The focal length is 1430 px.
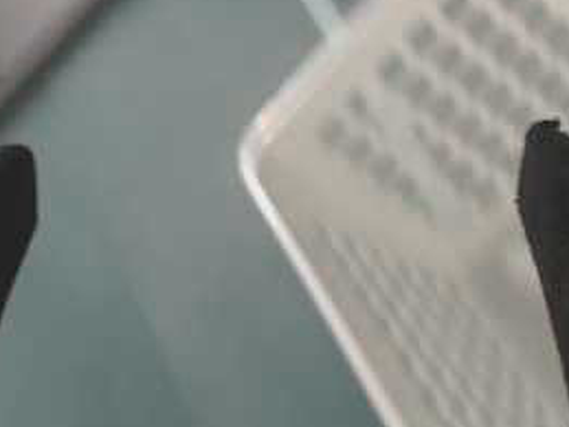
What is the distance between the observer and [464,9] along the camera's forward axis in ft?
1.64

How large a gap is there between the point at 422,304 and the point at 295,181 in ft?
0.20

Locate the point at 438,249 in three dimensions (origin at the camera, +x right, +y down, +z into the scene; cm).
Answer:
(5.6, 1.3, 52.9)

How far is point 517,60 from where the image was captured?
0.52 metres

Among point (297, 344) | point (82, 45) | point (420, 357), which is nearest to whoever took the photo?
point (420, 357)

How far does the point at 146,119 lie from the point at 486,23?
23.3 cm

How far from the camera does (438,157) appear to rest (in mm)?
523

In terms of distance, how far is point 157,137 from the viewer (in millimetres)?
682

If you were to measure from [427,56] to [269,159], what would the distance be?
6.7cm

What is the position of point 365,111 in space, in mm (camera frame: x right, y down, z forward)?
(29, -36, 508)

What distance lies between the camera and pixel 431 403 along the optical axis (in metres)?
0.43

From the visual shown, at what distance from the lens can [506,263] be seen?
1.731 feet

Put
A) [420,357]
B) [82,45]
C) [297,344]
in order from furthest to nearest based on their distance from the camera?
[82,45], [297,344], [420,357]

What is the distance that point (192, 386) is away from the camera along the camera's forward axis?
614 mm

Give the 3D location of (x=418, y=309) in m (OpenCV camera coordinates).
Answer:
(0.045, 0.032, 0.483)

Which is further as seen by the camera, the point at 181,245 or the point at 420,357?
the point at 181,245

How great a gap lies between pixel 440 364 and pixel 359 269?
0.04 meters

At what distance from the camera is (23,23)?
2.563 ft

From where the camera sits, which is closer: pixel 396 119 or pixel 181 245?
pixel 396 119

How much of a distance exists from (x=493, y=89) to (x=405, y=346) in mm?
115

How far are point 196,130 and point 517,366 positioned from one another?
0.23 meters

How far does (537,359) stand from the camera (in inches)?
19.63
